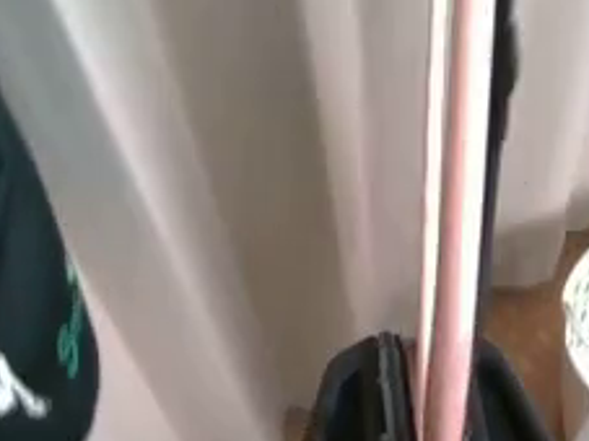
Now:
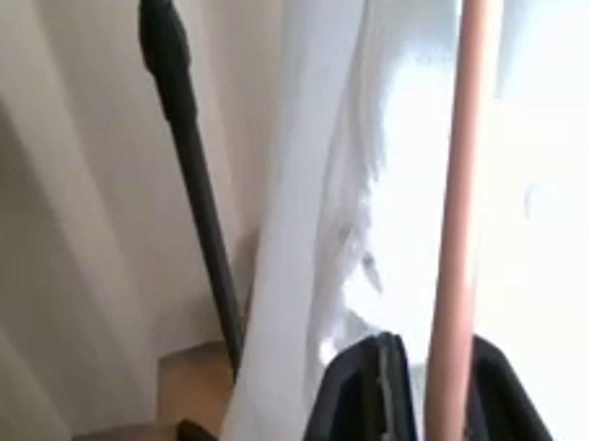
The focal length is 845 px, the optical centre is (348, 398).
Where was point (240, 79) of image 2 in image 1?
[531, 82]
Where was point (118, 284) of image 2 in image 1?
[362, 265]
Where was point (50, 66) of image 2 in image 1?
[355, 48]
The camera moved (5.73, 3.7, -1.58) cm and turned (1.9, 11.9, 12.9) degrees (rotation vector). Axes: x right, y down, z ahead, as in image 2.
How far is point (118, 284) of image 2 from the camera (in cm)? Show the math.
Match in image 1: (362, 265)
Lens distortion: small
With the camera's turn undone = (362, 265) rotated by (-1.9, -11.9, -12.9) degrees = (159, 311)
Shift in x = 159 - 118 = 41 px
Pixels from centre = 159 - 348 = -189 px
Depth = (focal length * move right - pixels from centre * move ahead) / shift = (845 * 5.73 - (-189) * (-1.58)) / 41 = (4841.85 - 298.62) / 41 = 4543.23 / 41 = 110.8 cm
